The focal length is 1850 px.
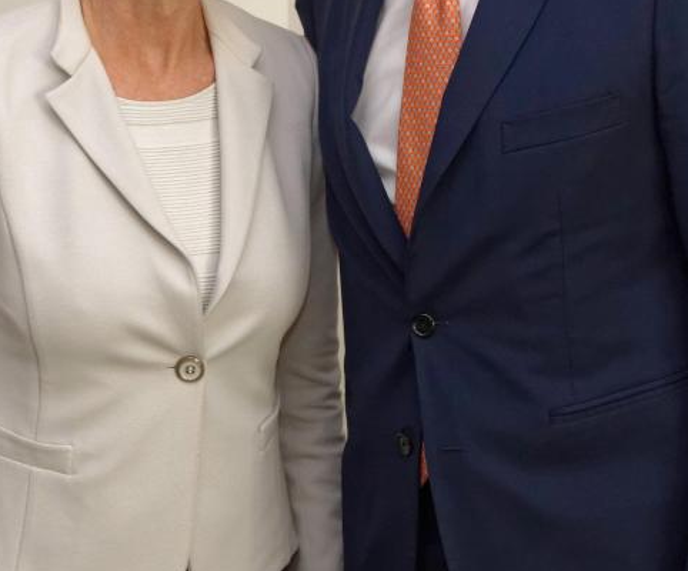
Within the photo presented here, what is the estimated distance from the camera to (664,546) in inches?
65.4

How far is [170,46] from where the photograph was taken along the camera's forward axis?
183cm

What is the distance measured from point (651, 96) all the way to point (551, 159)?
10 centimetres

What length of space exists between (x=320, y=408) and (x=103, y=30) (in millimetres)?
460

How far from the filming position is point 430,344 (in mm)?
1689

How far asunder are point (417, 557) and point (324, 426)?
256mm

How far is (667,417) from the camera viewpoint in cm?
164

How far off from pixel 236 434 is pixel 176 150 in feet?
0.93

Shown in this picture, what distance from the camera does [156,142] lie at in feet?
5.86

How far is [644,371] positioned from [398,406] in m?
0.24

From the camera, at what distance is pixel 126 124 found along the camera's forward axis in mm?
1761

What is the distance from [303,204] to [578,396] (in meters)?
0.38

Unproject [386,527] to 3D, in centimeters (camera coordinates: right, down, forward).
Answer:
(4, 23, 175)

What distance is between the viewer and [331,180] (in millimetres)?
1787

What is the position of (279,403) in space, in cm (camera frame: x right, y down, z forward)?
(-7, 12, 192)

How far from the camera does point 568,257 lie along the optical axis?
1.62 meters

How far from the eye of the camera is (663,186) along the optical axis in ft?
5.28

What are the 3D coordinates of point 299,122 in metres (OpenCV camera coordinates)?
(-0.05, -0.17, 1.90)
